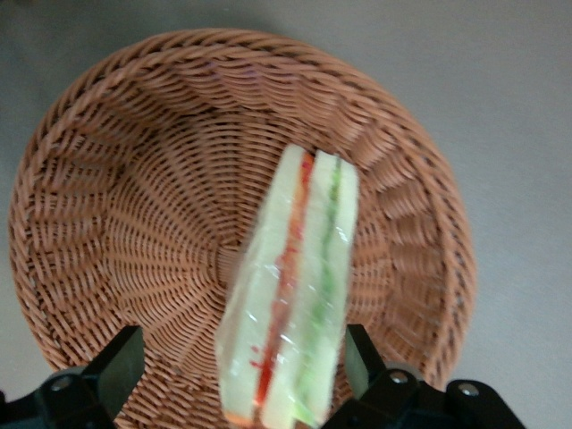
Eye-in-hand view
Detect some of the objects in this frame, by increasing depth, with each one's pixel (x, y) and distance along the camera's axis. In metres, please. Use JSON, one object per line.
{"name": "wrapped sandwich", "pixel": [279, 334], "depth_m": 0.149}
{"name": "brown wicker basket", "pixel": [137, 196], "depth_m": 0.251}

